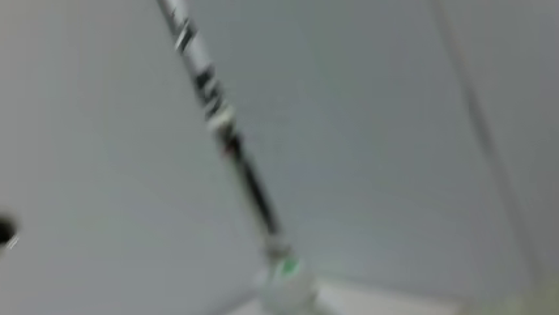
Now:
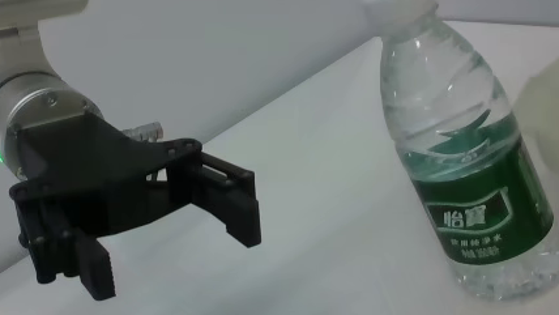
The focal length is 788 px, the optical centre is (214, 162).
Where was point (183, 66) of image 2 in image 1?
[84, 310]
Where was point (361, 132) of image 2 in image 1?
out of view
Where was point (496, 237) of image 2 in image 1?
out of view
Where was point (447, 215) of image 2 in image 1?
out of view
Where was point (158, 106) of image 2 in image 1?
out of view
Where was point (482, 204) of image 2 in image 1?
out of view
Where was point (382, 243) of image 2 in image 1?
out of view
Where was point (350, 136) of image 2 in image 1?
out of view
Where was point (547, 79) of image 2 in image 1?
out of view
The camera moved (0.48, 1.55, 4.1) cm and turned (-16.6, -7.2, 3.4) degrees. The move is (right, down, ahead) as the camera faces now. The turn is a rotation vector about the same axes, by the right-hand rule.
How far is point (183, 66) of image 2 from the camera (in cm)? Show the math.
In image 1: (84, 310)
Lens distortion: small
Corrected for the turn = (84, 310) rotated by (16.6, 7.2, -3.4) degrees = (188, 83)
Parallax in y = 83 - 66 = 17 px
Pixels from centre = 83 - 162 = -79 px
Depth = (focal length · move down - pixels from centre · move ahead) / parallax = (788 · 1.55 - (-79) · 4.1) / 17 = (1221.4 - (-323.9)) / 17 = 1545.3 / 17 = 90.9 cm
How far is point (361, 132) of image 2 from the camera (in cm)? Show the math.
In image 1: out of view, so can't triangulate
Estimated depth ≈ 72.3 cm
